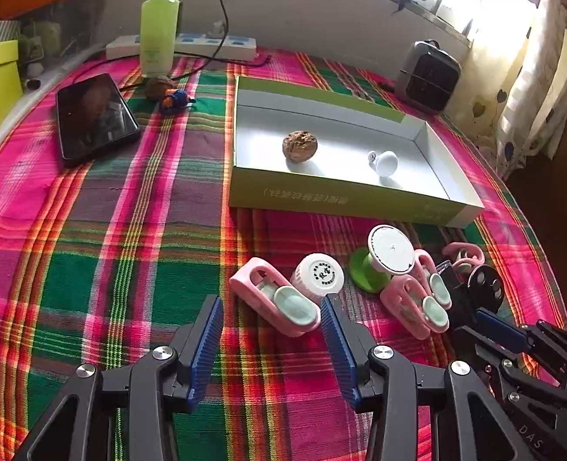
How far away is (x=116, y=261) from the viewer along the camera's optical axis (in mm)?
135

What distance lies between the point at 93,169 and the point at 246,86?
167 millimetres

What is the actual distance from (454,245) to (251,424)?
200mm

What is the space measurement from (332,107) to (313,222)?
0.160 meters

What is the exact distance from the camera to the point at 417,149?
307mm

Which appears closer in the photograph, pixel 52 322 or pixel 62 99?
pixel 52 322

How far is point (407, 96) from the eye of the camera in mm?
416

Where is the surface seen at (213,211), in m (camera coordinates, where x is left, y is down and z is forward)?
(0.046, -0.013, 0.173)

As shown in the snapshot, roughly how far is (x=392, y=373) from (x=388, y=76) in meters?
0.742

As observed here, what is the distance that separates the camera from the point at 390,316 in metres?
0.158

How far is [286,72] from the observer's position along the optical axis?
14.57 inches

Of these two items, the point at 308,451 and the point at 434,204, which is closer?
the point at 308,451

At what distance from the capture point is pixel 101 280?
12.5 cm

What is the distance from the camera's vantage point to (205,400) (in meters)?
0.106

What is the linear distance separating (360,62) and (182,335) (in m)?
0.702

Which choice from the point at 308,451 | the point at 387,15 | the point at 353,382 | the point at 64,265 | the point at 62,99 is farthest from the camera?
the point at 387,15

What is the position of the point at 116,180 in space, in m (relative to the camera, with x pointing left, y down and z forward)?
(0.123, -0.037, 0.168)

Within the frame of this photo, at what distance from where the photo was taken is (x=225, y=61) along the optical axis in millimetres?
321

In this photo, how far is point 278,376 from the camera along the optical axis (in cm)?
12.2

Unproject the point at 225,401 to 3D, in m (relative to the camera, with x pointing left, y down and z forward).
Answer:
(0.027, 0.082, 0.108)

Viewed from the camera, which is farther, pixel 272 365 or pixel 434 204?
pixel 434 204

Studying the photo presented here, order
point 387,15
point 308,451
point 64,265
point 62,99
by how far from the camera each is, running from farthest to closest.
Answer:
1. point 387,15
2. point 62,99
3. point 64,265
4. point 308,451

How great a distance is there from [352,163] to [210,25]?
48.4cm
